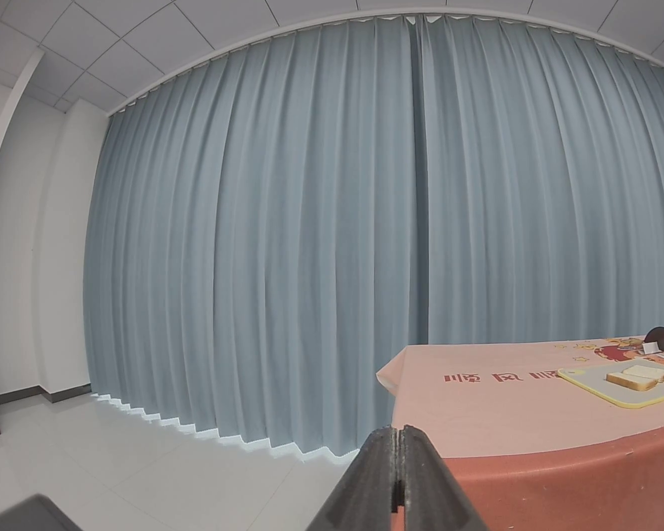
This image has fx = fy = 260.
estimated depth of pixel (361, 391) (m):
1.21
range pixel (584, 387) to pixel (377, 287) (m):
1.01
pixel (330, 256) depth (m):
1.34
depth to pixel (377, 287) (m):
1.24
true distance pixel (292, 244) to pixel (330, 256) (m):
0.22
